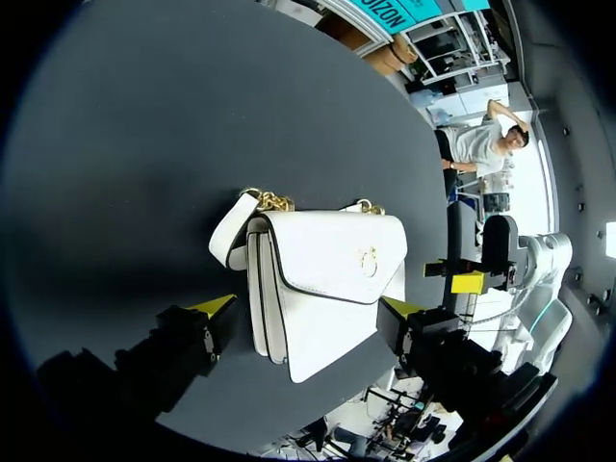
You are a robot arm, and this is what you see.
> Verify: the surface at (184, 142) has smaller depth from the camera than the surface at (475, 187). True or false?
true
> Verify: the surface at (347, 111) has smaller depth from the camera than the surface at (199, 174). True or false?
false
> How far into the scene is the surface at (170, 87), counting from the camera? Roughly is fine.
That's 5 inches.
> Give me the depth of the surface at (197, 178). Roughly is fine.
Its depth is about 6 inches.
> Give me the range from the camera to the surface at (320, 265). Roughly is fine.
It's about 6 inches away.
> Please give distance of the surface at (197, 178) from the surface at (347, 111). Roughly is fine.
Approximately 9 inches.
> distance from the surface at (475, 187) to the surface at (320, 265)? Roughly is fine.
Somewhere around 187 inches.
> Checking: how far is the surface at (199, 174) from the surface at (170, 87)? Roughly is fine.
roughly 4 inches
